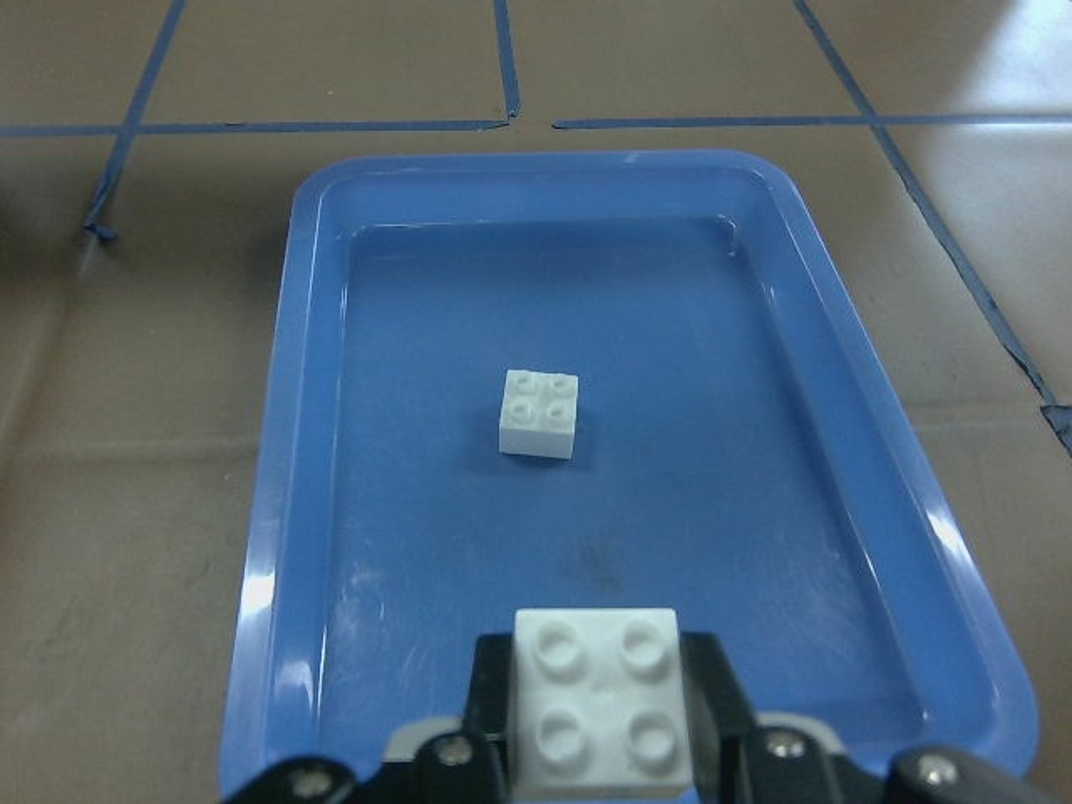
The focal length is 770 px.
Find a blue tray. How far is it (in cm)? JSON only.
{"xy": [746, 486], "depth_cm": 33.8}
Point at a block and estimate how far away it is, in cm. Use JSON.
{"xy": [538, 417], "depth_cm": 33.2}
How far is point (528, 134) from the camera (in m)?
0.496
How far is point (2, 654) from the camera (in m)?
0.283
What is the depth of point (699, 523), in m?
0.327
